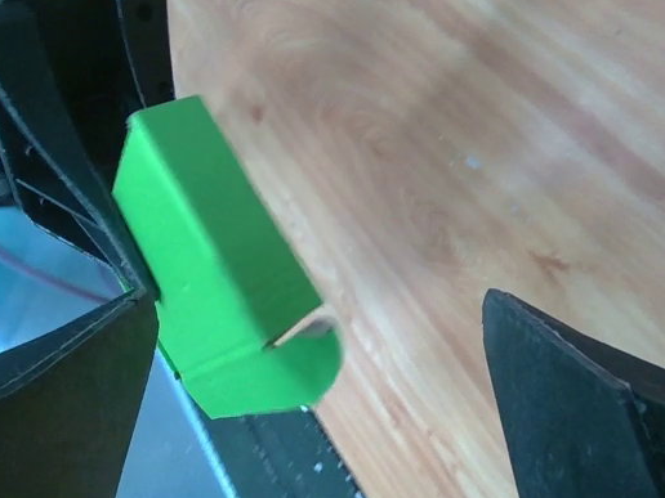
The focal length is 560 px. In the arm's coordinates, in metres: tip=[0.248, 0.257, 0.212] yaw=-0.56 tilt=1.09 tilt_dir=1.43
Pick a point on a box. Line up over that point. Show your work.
Box: pixel (209, 250)
Going straight down, the gripper lands at: (539, 282)
Gap right in the image ≈ -0.029 m
Gap up in the image ≈ 0.014 m
Image right, in the arm's axes = (cos(yaw), sin(yaw)) = (cos(-0.56), sin(-0.56)) = (0.847, -0.531)
Image up, in the arm's axes = (-sin(yaw), cos(yaw)) = (0.531, 0.847)
Move = gap right × image right + gap up × image up = -0.029 × (0.847, -0.531) + 0.014 × (0.531, 0.847) = (-0.017, 0.027) m
New position = tip + move = (0.248, 0.257) + (-0.017, 0.027) = (0.231, 0.284) m
Length of the move = √((-0.017)² + 0.027²) = 0.032 m
Lined up already (within 0.02 m)? 0.032 ≥ 0.02, so no
